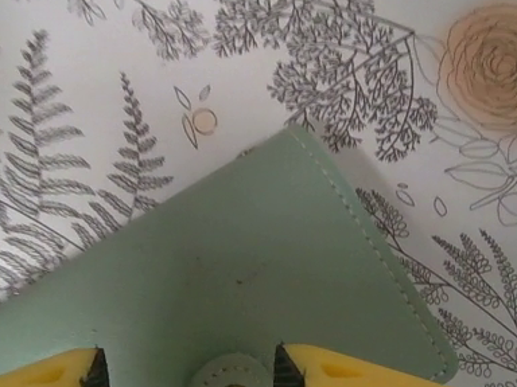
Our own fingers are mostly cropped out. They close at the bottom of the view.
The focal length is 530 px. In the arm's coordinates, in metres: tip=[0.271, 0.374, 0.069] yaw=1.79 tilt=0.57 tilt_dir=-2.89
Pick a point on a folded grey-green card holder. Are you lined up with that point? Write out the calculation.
Folded grey-green card holder: at (222, 265)
Spot straight below the gripper: (193, 335)
Error right in the image ≈ 0.008 m
Error up in the image ≈ 0.017 m
Image right, in the arm's axes = (cos(yaw), sin(yaw)) = (cos(1.79), sin(1.79)) = (-0.217, 0.976)
Image up, in the arm's axes = (-sin(yaw), cos(yaw)) = (-0.976, -0.217)
Move = error right × image right + error up × image up = 0.008 × (-0.217, 0.976) + 0.017 × (-0.976, -0.217) = (-0.018, 0.004) m
Goal = tip + move = (0.271, 0.374) + (-0.018, 0.004) = (0.253, 0.378) m
Distance to move = √((-0.018)² + 0.004²) = 0.018 m
Lined up (within 0.02 m)? 0.018 < 0.02, so yes
